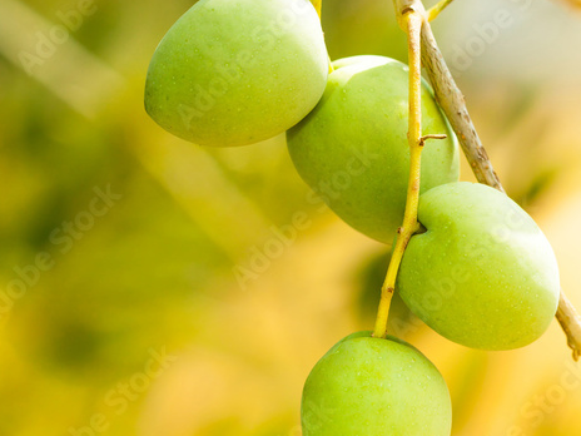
What is the depth value of the olive stem located at [413, 169]? In cm, please. Leave out the unit. Answer: 13.5
Longest visible extent of the olive stem located at [413, 169]? In cm, please. Leave out the unit. Answer: 3.6
